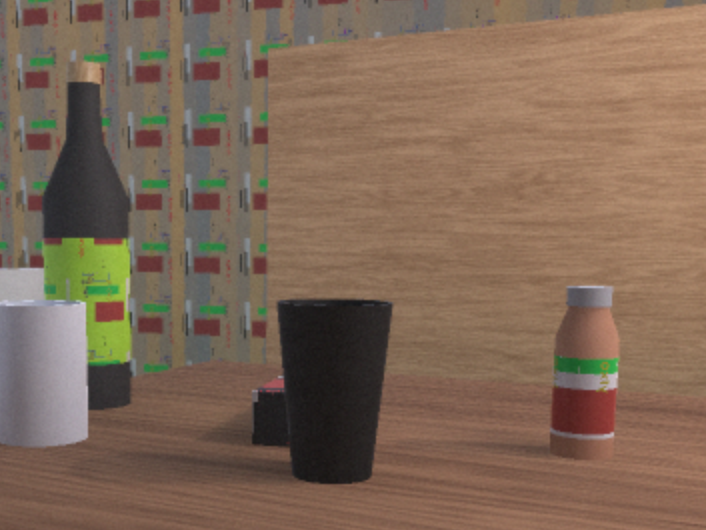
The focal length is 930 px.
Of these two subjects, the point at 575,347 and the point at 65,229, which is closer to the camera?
the point at 575,347

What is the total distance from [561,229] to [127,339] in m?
0.574

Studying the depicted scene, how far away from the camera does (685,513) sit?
1.723 ft

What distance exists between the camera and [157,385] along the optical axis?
944 mm

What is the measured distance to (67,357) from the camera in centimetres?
65.5

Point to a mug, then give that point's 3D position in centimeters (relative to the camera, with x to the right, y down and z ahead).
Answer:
[31, 371], at (-23.0, 7.5, 64.2)

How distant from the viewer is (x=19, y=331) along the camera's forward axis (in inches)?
25.25

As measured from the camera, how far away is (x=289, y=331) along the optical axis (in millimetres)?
565

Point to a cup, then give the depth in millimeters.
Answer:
[333,385], 556 millimeters

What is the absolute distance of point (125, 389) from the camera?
817 millimetres

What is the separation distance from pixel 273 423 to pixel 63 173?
0.995ft

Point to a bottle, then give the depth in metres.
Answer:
(585, 377), 0.648 metres

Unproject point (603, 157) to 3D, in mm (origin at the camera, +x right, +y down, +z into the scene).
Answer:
(289, -123, 1141)

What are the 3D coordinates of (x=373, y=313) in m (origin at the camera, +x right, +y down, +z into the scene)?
(0.012, 0.029, 0.559)

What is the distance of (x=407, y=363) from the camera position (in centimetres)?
123.5

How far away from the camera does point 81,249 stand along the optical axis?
0.788 metres

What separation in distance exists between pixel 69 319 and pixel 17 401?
7.0 cm

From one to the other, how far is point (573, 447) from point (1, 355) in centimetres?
41.1
